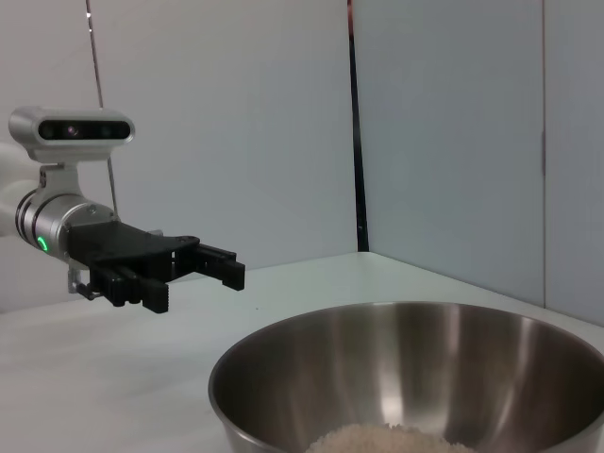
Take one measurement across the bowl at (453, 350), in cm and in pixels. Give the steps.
True size ≈ 8.5 cm
Edges: (406, 302), (406, 425)
Size in pixels = 425 - 302 = 123 px
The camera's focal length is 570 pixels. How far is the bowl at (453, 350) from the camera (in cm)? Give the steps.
Distance from the camera = focal length * true size / size in pixels = 570 * 8.5 / 123 = 39.4 cm
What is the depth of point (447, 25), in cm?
74.3
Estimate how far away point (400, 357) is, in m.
0.41
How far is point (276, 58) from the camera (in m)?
0.90
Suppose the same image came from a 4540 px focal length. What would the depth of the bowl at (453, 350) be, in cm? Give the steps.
Distance from the camera = focal length * true size / size in pixels = 4540 * 8.5 / 123 = 313.7 cm
